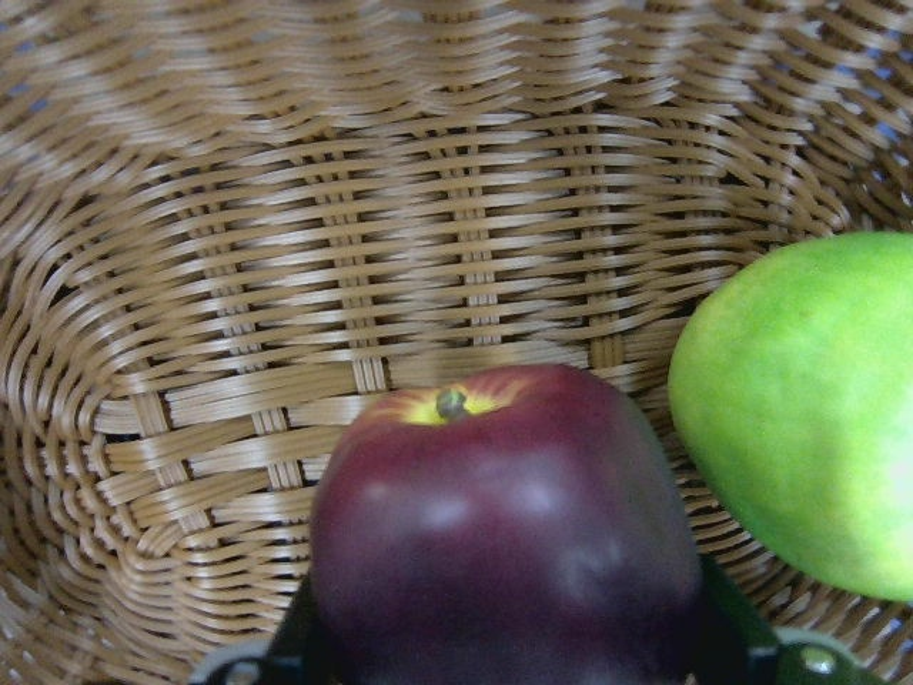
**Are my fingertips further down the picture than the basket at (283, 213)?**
yes

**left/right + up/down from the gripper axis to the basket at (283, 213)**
left 59 millimeters; up 91 millimeters

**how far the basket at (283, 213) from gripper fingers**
111 millimeters

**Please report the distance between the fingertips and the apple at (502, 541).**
47 millimeters

